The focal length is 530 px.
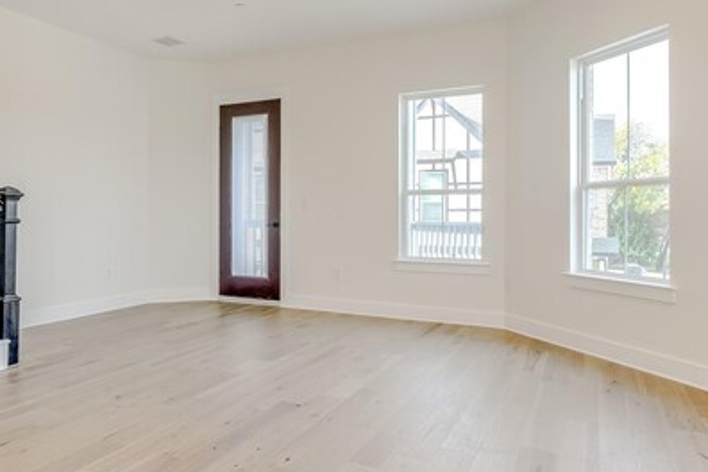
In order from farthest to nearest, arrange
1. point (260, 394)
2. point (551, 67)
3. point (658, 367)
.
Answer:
point (551, 67) > point (658, 367) > point (260, 394)

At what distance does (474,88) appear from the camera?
5117 mm

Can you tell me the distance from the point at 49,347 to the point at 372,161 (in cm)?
339

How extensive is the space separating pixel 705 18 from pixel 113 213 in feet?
17.3

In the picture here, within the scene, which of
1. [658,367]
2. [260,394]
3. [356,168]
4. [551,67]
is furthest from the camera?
[356,168]

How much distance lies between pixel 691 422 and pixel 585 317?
4.55 feet

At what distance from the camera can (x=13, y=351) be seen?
347 cm

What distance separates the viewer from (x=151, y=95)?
5.90m

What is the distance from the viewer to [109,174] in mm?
5470

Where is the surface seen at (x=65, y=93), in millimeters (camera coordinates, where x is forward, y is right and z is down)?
(4950, -2845, -1398)

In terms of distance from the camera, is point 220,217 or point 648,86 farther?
point 220,217

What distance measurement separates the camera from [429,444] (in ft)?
8.16

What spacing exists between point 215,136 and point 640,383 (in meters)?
4.82

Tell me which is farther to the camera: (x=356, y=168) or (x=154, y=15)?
(x=356, y=168)

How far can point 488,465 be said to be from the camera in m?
2.29

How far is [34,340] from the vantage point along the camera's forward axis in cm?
415

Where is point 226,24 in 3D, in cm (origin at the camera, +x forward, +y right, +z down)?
(487, -122, -200)

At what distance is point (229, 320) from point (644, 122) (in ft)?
12.4

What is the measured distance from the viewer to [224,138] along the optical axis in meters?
6.18

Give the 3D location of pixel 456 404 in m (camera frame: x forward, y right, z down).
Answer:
(3.01, 0.55, 0.92)

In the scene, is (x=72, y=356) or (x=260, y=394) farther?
(x=72, y=356)

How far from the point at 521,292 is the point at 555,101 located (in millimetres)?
1638

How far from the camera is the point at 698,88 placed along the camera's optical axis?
11.2 ft
